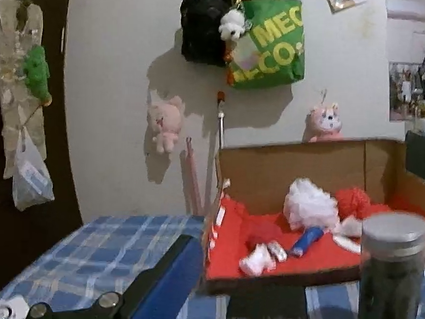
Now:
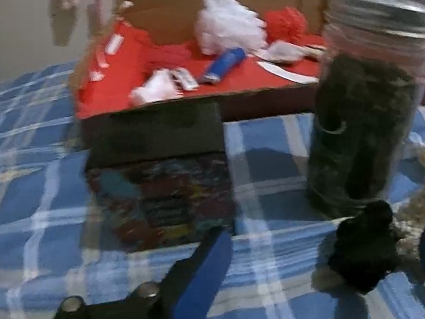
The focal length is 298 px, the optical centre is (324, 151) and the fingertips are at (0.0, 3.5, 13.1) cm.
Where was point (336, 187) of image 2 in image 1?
out of view
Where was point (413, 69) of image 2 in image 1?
[414, 266]
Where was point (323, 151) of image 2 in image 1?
[365, 312]
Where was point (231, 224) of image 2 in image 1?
out of view
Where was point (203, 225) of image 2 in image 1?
out of view
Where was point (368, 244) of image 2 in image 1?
out of view
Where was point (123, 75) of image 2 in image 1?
[230, 244]
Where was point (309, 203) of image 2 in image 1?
out of view
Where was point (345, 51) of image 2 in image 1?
[373, 257]
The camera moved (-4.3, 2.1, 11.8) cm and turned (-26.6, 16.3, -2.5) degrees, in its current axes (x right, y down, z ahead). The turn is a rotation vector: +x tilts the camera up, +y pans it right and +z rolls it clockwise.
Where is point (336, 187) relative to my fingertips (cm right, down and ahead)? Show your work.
Match in image 1: out of view, so can't triangulate
Estimated depth ≈ 17.1 cm
Right of the camera = (x − centre x) × depth / focal length = (336 − 324) × 17.1 / 298 = 0.7 cm
Down from the camera = (y − centre y) × depth / focal length = (187 − 151) × 17.1 / 298 = 2.1 cm
Offset = (right, down, depth) − fingertips = (0.7, 2.1, 17.1) − (0.0, 3.5, 13.1) = (0.7, -1.4, 4.0) cm
Would the fingertips close on that exact spot? no
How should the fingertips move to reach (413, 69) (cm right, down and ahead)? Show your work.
Match in image 1: (414, 266)
Lens distortion: large, but it mostly cancels out here
With the camera's turn undone = (414, 266) rotated by (26.6, -16.3, 2.5) degrees = (321, 122)
Parallax in x = 321 − 413 = -92 px
Pixels from centre = 321 − 324 = -3 px
Depth = (focal length × move right − pixels from centre × move ahead) / parallax = (298 × (-4.3) − (-3) × 11.8) / (-92) = (-1281.4 − (-35.4)) / (-92) = -1246 / (-92) = 13.5 cm
Right of the camera ≈ 4.3 cm
Down from the camera ≈ -3.9 cm
Offset = (right, down, depth) − fingertips = (4.3, -3.9, 13.5) − (0.0, 3.5, 13.1) = (4.3, -7.4, 0.4) cm
Would the fingertips close on that exact spot? no
